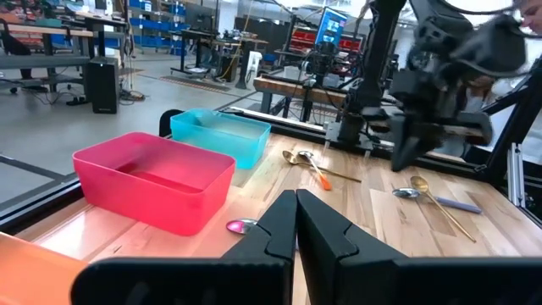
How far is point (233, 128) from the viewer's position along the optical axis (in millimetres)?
641

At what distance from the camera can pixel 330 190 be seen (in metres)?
0.515

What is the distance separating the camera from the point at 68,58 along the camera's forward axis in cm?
319.7

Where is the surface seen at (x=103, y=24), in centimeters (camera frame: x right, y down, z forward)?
(-215.5, -167.2, 346.1)

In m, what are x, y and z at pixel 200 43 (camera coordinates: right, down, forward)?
(-1.308, -2.013, 4.930)

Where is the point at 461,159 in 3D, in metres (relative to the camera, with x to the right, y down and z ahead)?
(0.532, 0.012, 0.768)

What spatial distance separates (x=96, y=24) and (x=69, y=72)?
2.648 feet

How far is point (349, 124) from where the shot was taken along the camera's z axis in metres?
0.732

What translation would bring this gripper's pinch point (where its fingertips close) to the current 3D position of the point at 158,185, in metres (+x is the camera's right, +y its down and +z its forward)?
(-0.140, 0.016, 0.204)

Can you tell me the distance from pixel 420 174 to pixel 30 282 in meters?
0.718

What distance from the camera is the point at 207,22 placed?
4614 millimetres

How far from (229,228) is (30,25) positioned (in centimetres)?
362.0

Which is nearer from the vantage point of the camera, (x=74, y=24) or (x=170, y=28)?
(x=74, y=24)

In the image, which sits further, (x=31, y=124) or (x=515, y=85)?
(x=31, y=124)

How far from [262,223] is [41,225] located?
36.0 cm

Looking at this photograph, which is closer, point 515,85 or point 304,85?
point 515,85

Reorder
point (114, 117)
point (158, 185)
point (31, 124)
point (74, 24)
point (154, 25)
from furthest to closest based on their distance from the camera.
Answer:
point (154, 25) → point (74, 24) → point (114, 117) → point (31, 124) → point (158, 185)

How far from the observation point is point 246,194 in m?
0.454

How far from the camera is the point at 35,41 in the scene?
3390 millimetres

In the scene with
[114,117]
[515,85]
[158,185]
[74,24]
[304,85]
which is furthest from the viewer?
[74,24]

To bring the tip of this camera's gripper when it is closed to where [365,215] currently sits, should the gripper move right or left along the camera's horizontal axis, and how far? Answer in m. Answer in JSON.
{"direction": "right", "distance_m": 0.143}

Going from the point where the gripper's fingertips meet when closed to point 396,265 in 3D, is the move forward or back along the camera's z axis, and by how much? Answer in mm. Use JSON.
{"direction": "back", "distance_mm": 71}

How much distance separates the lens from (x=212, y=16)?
14.936ft

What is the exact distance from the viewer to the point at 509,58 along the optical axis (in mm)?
337

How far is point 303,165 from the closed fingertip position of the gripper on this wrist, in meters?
0.494

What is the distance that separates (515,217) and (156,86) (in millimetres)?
4858

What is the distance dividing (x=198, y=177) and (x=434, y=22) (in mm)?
448
